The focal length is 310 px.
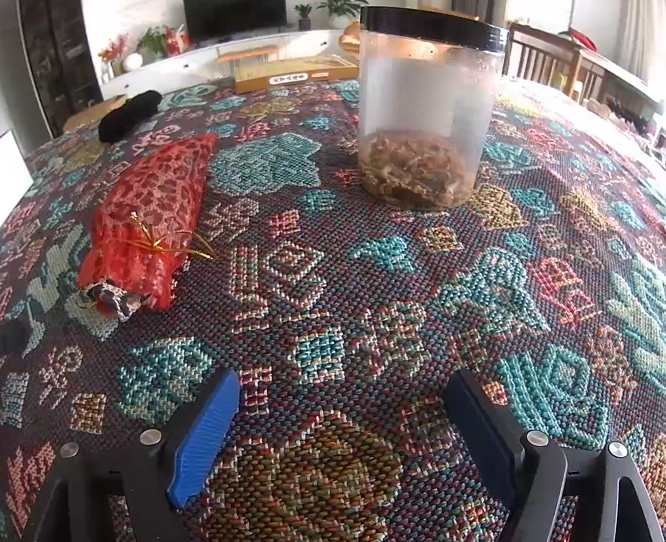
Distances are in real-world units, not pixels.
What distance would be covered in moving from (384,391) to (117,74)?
11.006 ft

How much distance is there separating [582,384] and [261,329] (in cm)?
15.9

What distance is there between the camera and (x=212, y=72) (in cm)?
219.3

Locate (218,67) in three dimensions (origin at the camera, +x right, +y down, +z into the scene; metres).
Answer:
(-0.991, -1.777, 2.182)

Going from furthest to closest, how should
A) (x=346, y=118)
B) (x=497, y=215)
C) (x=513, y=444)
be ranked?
1. (x=346, y=118)
2. (x=497, y=215)
3. (x=513, y=444)

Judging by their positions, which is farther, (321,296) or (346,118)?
(346,118)

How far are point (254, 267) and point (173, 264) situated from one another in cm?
4.4

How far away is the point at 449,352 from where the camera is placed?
0.418 feet

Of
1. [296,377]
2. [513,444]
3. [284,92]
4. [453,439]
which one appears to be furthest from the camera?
[284,92]

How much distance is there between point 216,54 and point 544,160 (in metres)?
2.818

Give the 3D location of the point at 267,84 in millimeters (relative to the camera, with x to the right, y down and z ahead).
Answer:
(-96, -273, 393)

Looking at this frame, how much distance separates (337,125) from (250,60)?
8.513ft

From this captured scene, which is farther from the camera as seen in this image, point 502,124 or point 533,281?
point 502,124

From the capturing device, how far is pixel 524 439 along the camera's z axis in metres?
0.064

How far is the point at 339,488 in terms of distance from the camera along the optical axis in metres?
0.091

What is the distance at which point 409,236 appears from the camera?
17.8cm

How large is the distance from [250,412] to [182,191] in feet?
0.418

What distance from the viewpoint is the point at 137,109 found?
33.4cm

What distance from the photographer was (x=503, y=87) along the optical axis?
0.460 m

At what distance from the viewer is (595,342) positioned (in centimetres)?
12.2

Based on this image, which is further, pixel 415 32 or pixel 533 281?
pixel 533 281

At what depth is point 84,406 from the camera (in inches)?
4.27

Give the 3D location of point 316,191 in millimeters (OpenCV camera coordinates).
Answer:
(-11, -53, 207)
